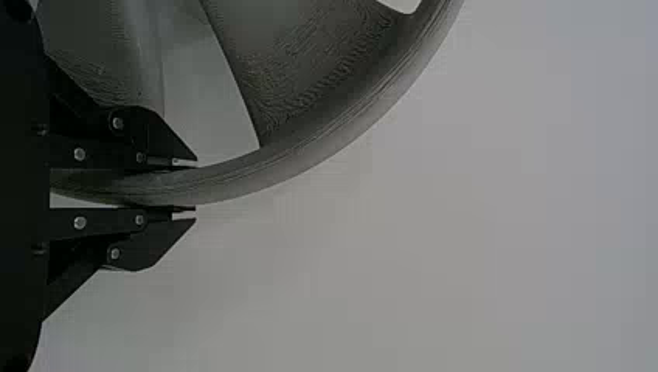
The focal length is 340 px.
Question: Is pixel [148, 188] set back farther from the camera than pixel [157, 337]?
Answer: No.

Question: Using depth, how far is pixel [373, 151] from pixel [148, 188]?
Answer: ~0.144 m.

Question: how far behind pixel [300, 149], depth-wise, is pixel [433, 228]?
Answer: ~0.102 m.

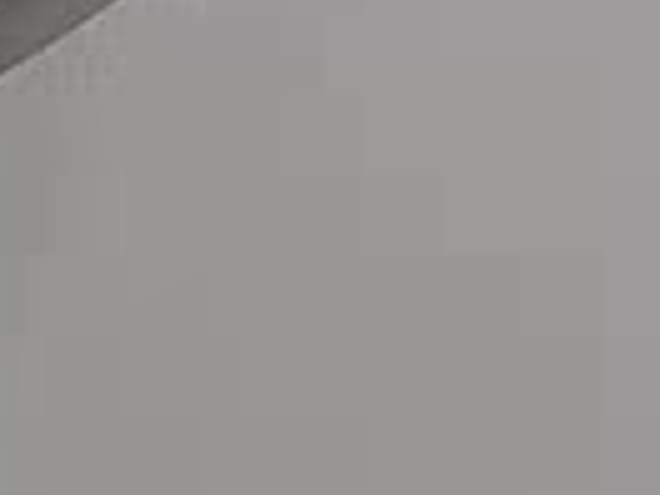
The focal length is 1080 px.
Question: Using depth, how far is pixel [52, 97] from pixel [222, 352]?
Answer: ~0.077 m.

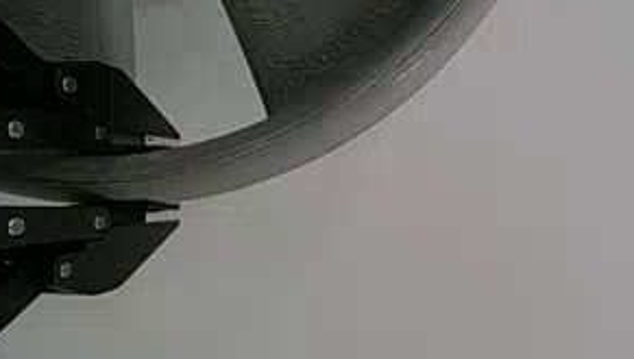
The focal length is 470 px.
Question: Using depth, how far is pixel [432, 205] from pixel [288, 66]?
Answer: ~0.181 m.

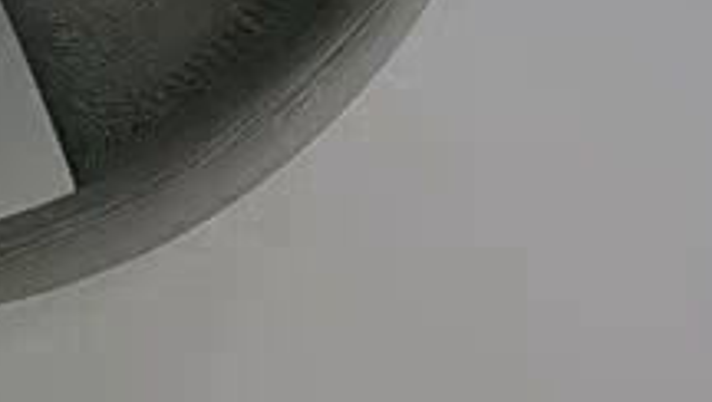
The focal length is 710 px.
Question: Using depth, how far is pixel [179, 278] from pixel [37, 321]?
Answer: ~0.052 m.

